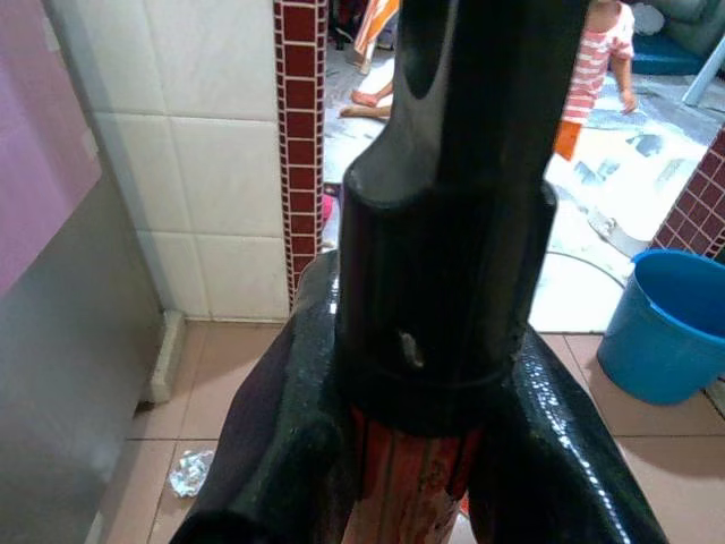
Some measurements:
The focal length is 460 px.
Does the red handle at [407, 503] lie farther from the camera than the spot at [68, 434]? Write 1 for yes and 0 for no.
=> 0
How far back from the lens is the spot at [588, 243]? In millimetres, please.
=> 1459
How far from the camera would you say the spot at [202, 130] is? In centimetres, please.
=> 79.0
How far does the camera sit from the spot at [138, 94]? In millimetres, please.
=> 747
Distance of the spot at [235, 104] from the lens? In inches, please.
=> 29.9
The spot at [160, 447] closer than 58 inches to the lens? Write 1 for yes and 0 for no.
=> 1
